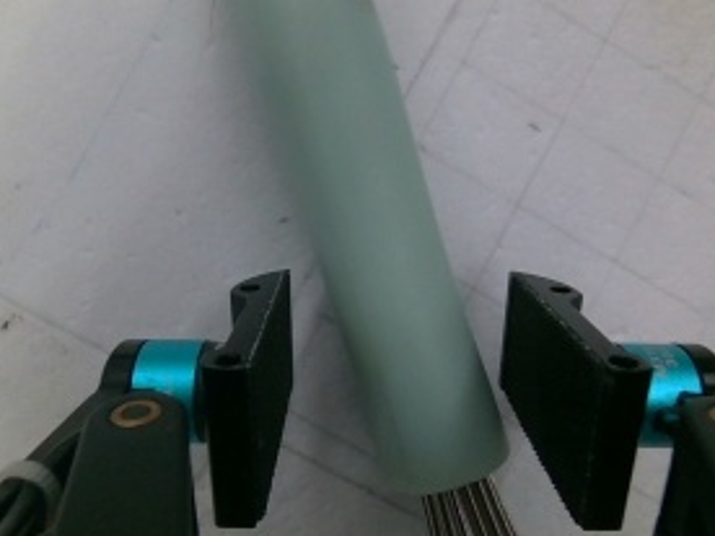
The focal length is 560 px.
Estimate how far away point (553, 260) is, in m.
0.12
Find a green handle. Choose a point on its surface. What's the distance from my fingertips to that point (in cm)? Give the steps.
Where the fingertips would meet: at (392, 327), depth ~ 11.4 cm
Green handle: at (379, 262), depth ~ 9.6 cm
Ahead = object depth - fingertip depth = 9.6 - 11.4 = -1.8 cm
Right of the fingertips ~ -0.4 cm
Down from the fingertips ~ -1.2 cm
Straight-line distance = sqrt(ahead**2 + right**2 + down**2) = sqrt((-1.8)**2 + (-0.4)**2 + (-1.2)**2) = 2.2 cm
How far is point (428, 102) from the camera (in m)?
0.12
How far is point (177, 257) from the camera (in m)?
0.11
